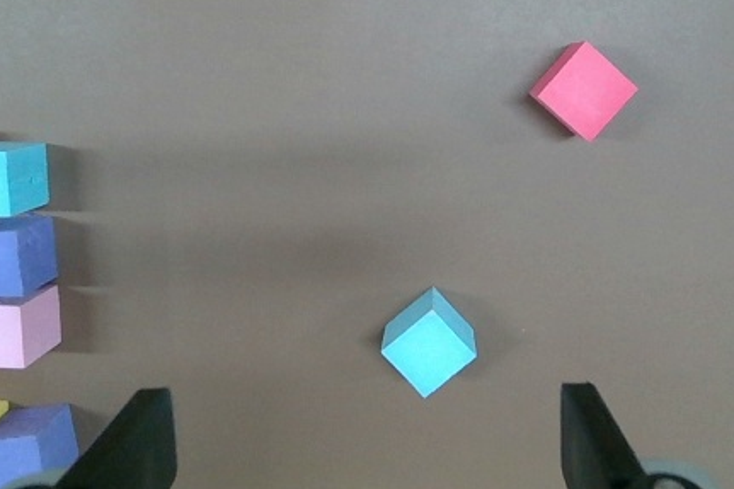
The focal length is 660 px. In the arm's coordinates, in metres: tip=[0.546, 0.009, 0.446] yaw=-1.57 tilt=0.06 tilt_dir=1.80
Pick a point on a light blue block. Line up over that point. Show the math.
Light blue block: at (430, 343)
Going straight down, the gripper lands at: (424, 156)
Gap right in the picture ≈ 0.005 m
Gap up in the picture ≈ -0.157 m
Picture right, in the arm's axes = (cos(yaw), sin(yaw)) = (cos(-1.57), sin(-1.57)) = (0.001, -1.000)
Picture up, in the arm's axes = (-sin(yaw), cos(yaw)) = (1.000, 0.001)
Move = gap right · picture right + gap up · picture up = 0.005 · (0.001, -1.000) + (-0.157) · (1.000, 0.001) = (-0.157, -0.005) m
Goal = tip + move = (0.546, 0.009) + (-0.157, -0.005) = (0.389, 0.004) m
Distance to move = √((-0.157)² + (-0.005)²) = 0.157 m
Already lined up (within 0.02 m)? 0.157 ≥ 0.02, so no
